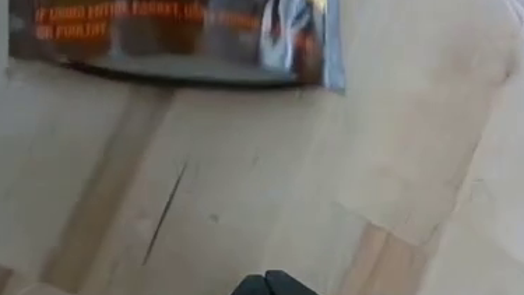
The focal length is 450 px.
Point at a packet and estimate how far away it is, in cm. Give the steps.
Location: (194, 18)
Edges: (10, 23), (338, 23)
Size in the image = 338 - 10 = 328 px
Actual size ≈ 8.0 cm
Distance = focal length * actual size / size in the image = 450 * 8.0 / 328 = 11.0 cm
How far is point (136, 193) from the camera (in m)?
0.103
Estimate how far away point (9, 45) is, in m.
0.093
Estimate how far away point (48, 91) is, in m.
0.096
